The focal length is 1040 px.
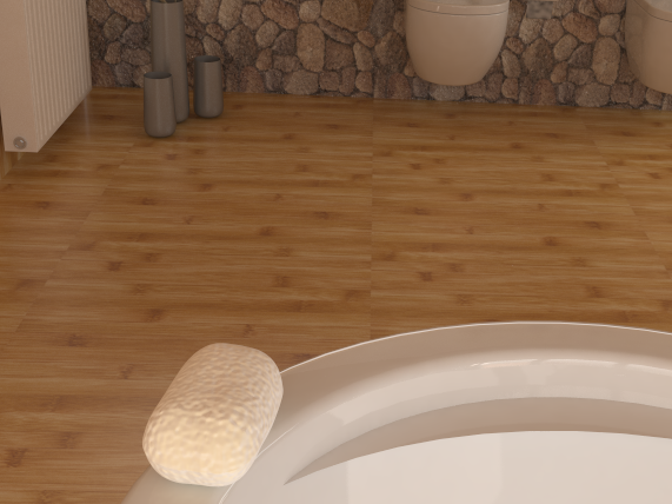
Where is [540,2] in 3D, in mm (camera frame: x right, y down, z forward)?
(779, -948, 3902)

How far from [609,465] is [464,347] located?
0.72ft

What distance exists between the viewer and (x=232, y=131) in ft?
12.6

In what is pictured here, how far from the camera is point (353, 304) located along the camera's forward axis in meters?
2.67

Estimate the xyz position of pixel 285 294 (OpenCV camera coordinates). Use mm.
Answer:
(-129, 110, 2712)

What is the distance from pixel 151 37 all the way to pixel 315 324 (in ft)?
5.40

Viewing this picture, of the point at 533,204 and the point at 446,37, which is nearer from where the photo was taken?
the point at 533,204

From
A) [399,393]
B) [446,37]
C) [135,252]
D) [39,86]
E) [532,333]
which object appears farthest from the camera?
[446,37]

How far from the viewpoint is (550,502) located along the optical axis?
119 cm

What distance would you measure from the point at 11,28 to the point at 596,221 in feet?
6.07

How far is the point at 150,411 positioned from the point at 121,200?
1.15 m

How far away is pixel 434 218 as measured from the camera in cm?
317

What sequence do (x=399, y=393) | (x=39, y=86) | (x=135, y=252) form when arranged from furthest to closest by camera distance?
(x=39, y=86) → (x=135, y=252) → (x=399, y=393)

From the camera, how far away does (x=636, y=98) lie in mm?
4195

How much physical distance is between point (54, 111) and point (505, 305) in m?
1.67

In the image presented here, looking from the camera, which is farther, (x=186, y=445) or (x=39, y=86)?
(x=39, y=86)

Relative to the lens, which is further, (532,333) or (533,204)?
(533,204)

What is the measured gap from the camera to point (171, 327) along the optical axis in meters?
2.55

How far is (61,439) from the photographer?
214 cm

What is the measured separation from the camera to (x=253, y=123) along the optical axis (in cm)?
394

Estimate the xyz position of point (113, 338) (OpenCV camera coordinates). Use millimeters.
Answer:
(-519, 202, 2501)

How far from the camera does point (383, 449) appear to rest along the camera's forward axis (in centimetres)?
106

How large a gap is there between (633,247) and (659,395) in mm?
1966
